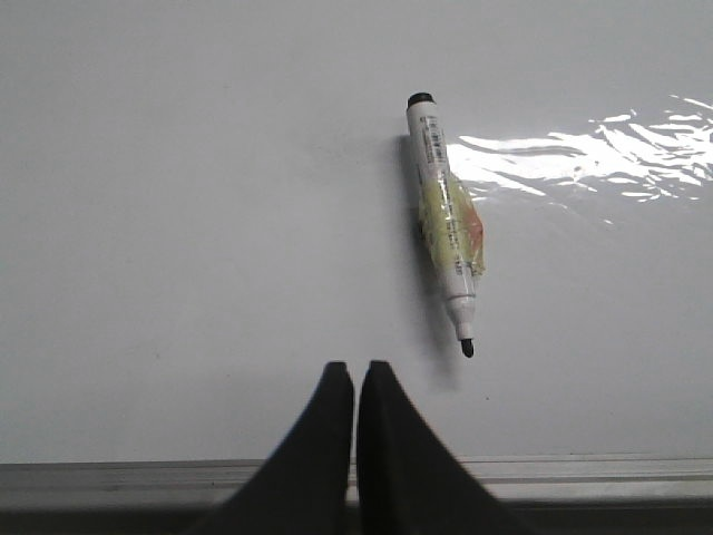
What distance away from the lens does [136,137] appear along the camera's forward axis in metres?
0.296

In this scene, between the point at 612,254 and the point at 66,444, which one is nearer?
the point at 66,444

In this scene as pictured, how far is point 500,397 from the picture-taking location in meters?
0.246

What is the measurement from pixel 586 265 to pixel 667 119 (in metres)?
0.095

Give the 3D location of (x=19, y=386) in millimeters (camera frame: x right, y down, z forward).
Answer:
(-155, 65, 254)

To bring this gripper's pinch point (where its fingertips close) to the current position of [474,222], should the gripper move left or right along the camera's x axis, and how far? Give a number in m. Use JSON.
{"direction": "right", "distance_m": 0.054}

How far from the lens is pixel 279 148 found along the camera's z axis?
29.1 cm

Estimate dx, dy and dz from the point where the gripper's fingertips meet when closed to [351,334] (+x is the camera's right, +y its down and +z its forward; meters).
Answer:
(-0.002, 0.009, 0.141)

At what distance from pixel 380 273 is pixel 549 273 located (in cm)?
8.1

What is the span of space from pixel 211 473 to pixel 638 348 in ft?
0.646

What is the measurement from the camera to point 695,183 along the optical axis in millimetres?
277

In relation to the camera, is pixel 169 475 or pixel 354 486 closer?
pixel 354 486

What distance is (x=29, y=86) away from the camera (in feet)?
1.013

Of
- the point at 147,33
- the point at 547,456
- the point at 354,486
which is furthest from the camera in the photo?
the point at 147,33

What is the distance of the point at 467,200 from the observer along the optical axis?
256mm

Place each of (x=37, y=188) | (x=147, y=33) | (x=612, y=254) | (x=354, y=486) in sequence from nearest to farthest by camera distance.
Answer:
(x=354, y=486)
(x=612, y=254)
(x=37, y=188)
(x=147, y=33)

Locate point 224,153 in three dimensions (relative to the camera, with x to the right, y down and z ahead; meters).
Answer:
(-0.070, -0.049, 0.291)

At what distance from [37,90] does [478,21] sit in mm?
249

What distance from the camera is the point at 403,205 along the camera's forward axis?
0.912 ft

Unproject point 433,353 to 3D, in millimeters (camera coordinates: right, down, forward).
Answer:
(35, 50, 253)

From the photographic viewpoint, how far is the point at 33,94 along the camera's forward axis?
1.007 feet

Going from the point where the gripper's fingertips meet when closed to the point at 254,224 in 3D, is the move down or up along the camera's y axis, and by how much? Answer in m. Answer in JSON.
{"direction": "up", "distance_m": 0.043}

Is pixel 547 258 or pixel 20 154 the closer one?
pixel 547 258

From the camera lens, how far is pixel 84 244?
0.907 ft

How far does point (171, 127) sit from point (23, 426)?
0.525 ft

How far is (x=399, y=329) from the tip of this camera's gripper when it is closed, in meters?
0.143

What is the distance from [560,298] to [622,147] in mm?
88
